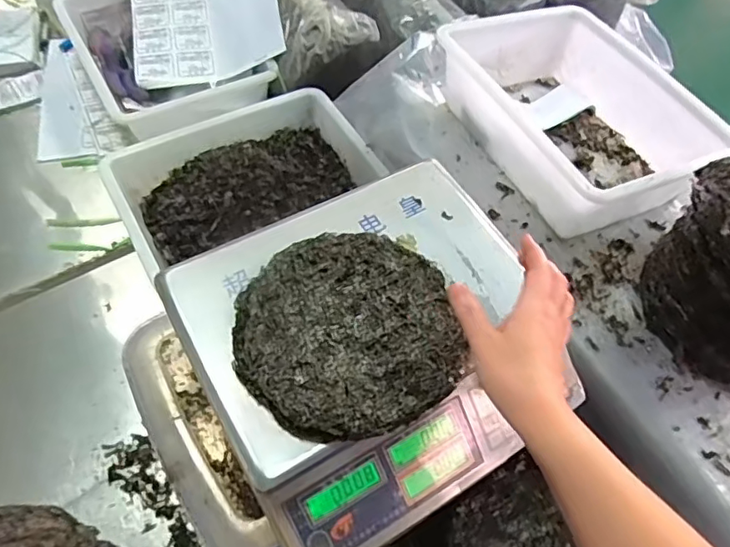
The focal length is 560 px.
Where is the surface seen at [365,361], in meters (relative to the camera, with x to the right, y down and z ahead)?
(0.001, 0.076, 0.485)

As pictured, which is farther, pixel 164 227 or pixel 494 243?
pixel 164 227

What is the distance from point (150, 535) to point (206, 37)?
83.7cm

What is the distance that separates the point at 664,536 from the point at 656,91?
663 millimetres

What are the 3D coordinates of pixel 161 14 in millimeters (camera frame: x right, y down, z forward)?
(-380, -485, 1080)

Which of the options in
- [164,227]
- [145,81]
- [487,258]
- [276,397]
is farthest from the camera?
[145,81]

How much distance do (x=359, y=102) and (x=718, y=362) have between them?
630 millimetres

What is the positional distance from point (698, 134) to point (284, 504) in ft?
2.321

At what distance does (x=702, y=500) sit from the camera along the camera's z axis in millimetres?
570

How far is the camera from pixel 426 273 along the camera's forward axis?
0.532 meters

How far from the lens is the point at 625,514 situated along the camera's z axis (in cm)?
35.5

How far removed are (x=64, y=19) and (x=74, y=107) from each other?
0.154 m

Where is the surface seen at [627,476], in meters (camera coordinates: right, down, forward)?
(0.180, 0.139, 0.373)

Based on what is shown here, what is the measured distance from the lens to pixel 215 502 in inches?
21.29

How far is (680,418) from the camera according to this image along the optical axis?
601 millimetres

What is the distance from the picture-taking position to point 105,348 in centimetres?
79.7

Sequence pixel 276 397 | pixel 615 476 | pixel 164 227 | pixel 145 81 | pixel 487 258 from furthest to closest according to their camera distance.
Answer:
pixel 145 81 > pixel 164 227 > pixel 487 258 > pixel 276 397 > pixel 615 476

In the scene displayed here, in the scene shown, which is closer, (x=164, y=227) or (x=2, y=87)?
(x=164, y=227)

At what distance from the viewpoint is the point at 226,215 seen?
0.808 metres

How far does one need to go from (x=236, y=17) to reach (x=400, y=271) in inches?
28.92

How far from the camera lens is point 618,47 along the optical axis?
0.827 meters

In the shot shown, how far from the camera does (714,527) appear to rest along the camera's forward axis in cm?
56.1

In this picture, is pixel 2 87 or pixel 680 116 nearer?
pixel 680 116
